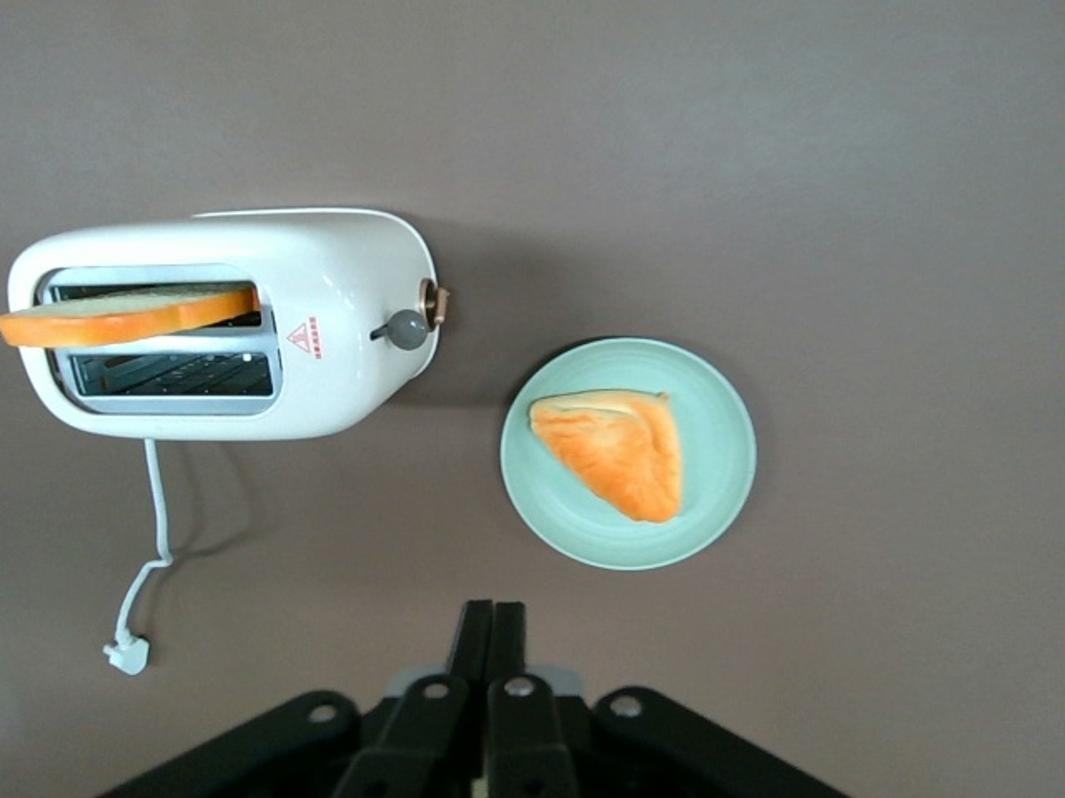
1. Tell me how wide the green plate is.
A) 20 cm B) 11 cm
A)
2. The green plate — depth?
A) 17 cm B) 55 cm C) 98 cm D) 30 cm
B)
